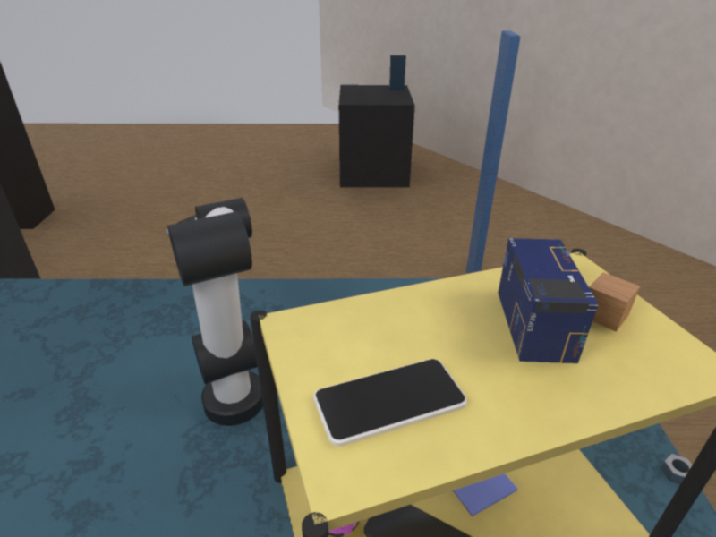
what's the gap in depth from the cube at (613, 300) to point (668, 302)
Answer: 195.8 cm
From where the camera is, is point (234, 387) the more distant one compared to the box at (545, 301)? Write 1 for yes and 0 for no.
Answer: 1
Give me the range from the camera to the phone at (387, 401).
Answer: 47.9 cm
